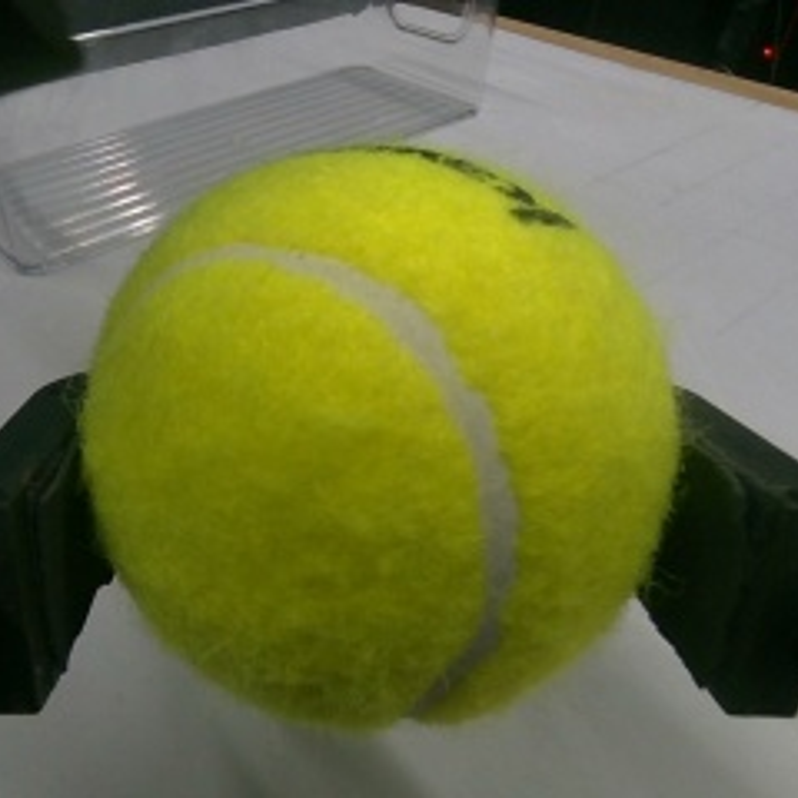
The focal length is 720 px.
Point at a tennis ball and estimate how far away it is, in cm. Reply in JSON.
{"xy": [380, 423], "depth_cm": 4.9}
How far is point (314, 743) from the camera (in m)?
0.131
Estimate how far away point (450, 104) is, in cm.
35.5
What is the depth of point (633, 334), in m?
0.058
